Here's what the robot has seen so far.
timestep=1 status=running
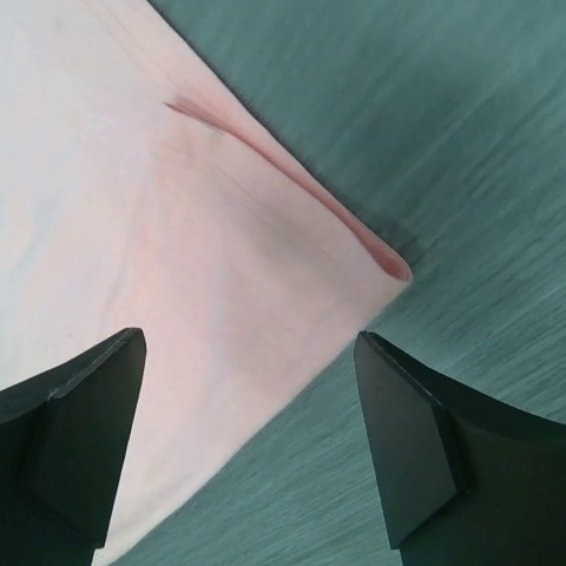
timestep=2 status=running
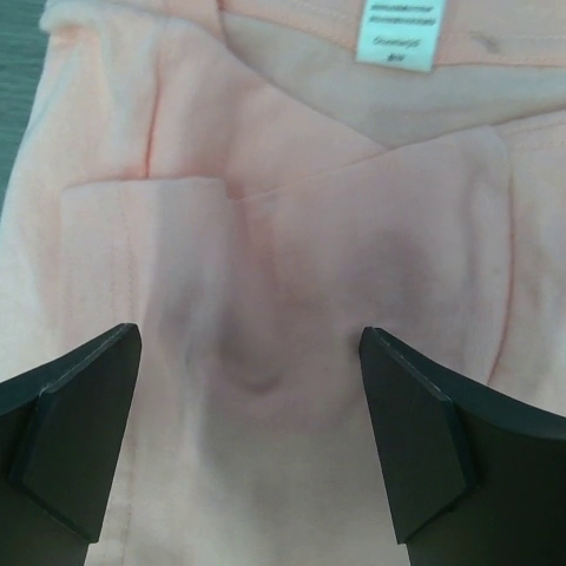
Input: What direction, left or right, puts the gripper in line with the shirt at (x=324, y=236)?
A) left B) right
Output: B)
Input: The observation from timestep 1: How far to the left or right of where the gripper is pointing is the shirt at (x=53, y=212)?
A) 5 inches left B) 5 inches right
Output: A)
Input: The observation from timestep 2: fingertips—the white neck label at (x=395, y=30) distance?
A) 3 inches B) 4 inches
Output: B)
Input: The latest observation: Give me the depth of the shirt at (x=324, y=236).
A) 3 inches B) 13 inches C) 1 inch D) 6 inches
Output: D)
